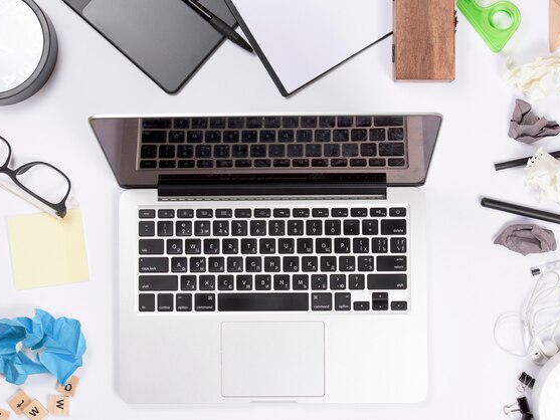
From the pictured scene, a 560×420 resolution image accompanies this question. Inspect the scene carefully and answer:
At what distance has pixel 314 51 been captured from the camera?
0.78 m

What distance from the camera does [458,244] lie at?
2.66 feet

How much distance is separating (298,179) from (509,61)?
32cm

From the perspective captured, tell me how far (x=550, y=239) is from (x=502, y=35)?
0.27 meters

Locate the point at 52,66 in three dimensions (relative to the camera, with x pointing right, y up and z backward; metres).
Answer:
(-0.30, 0.19, -0.80)

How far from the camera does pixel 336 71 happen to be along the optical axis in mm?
797

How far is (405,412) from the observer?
2.66 ft

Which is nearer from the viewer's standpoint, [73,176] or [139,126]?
[139,126]

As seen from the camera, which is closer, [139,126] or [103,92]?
[139,126]

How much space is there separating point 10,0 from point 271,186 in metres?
0.40

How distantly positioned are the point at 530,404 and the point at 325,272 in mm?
320

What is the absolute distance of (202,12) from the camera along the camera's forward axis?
0.79m

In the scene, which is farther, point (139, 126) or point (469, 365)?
point (469, 365)

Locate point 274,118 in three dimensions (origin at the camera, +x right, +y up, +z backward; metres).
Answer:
(-0.01, 0.10, -0.67)

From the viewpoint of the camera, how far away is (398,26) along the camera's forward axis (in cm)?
76

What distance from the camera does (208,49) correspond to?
795 mm

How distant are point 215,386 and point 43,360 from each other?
0.22 metres

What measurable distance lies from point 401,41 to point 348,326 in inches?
14.2

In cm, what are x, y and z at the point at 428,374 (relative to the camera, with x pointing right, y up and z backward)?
(19, -21, -81)

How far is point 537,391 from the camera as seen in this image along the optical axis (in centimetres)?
76

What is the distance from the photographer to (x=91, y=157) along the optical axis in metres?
0.81
